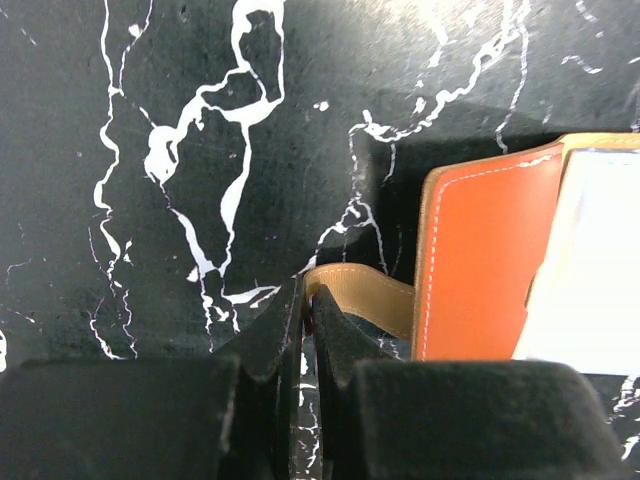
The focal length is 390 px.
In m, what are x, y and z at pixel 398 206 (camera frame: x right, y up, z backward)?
(0.032, 0.013, -0.146)

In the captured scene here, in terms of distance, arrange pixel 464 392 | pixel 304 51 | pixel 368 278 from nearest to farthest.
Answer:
pixel 464 392
pixel 304 51
pixel 368 278

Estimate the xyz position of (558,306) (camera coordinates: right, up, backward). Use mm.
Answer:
(98, -25, -155)

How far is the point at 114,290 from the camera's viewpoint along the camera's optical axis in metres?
0.161

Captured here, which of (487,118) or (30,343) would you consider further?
(30,343)

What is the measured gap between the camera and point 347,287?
154 mm

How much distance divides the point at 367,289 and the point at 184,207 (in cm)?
7.7

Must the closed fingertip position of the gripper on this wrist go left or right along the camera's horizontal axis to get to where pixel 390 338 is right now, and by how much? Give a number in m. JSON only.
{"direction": "right", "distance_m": 0.037}

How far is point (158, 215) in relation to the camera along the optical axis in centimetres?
14.5

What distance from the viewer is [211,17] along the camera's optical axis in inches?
4.55

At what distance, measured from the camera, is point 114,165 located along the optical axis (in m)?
0.136

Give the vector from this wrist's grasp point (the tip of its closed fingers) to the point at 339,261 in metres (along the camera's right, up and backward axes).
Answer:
(0.012, 0.011, -0.007)

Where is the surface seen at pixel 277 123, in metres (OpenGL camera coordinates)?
(-0.012, 0.040, -0.131)

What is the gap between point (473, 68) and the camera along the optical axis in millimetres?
124

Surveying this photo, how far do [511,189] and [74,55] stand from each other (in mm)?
138

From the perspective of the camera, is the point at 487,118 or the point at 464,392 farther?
the point at 487,118

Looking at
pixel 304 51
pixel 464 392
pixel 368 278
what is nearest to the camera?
pixel 464 392

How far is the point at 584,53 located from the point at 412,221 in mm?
75

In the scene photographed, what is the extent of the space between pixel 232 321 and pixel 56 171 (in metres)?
0.088

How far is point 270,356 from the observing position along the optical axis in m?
0.079

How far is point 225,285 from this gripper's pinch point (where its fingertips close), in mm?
36

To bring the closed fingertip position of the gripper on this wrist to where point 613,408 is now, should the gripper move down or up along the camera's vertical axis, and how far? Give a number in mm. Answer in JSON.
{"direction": "down", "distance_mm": 68}

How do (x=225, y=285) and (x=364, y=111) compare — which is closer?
(x=364, y=111)

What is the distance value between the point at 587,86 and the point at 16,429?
0.534 ft

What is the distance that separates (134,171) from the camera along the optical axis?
0.137 metres

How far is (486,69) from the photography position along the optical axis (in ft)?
0.407

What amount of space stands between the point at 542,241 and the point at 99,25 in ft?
0.507
